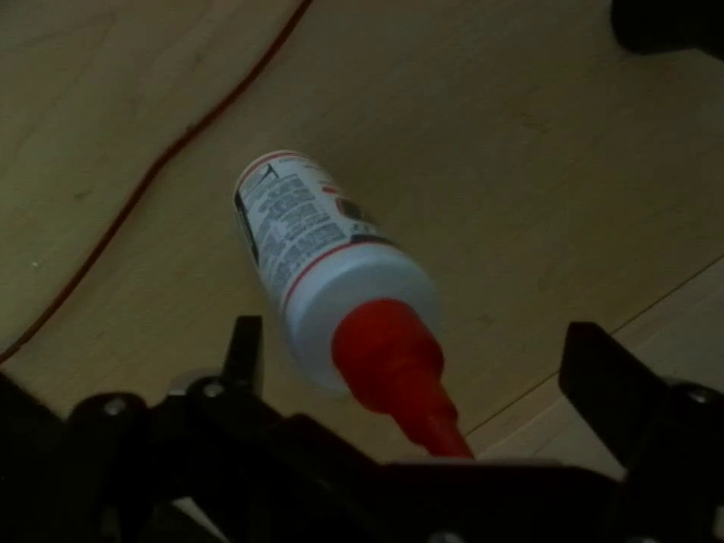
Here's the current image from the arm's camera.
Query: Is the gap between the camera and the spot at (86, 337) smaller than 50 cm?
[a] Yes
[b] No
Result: [a] Yes
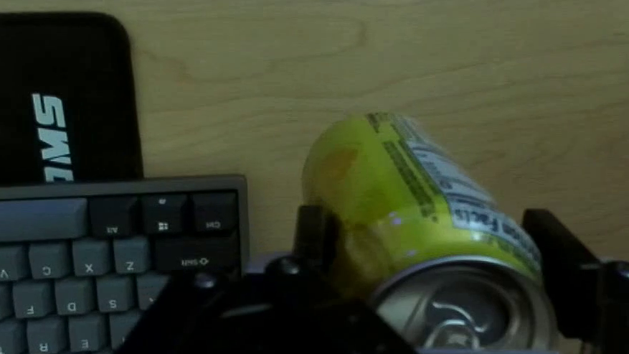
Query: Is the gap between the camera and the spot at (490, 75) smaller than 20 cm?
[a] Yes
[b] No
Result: [b] No
